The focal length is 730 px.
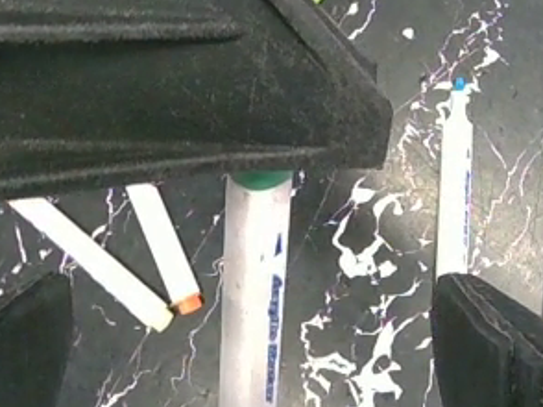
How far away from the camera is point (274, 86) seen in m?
0.120

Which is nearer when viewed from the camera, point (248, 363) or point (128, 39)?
point (128, 39)

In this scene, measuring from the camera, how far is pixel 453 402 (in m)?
0.131

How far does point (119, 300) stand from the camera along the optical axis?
1.091ft

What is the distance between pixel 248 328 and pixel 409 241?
178mm

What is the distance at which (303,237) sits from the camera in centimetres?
32.2

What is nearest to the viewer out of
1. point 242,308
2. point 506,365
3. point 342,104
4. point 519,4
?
point 506,365

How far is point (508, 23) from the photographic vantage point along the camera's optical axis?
31.1 cm

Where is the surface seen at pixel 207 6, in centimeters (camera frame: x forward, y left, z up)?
(11.2, 1.0, 3.0)

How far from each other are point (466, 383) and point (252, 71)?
2.51 inches

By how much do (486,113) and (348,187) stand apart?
0.222 feet

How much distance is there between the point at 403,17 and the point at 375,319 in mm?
133

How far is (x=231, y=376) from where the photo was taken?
15.3 cm

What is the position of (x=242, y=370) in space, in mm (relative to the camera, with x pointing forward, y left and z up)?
(151, 6, -35)

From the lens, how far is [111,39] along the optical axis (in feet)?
0.347

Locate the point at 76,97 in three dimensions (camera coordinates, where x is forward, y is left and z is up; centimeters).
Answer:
(11.3, 3.0, 1.6)

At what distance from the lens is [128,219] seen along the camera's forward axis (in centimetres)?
33.5

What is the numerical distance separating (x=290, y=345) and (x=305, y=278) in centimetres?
3.0

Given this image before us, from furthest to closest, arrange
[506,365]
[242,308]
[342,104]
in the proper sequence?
[242,308]
[342,104]
[506,365]

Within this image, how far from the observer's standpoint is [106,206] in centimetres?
33.7

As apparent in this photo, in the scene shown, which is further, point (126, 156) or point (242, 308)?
point (242, 308)

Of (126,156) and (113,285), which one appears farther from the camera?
(113,285)

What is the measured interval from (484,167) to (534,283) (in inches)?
2.12
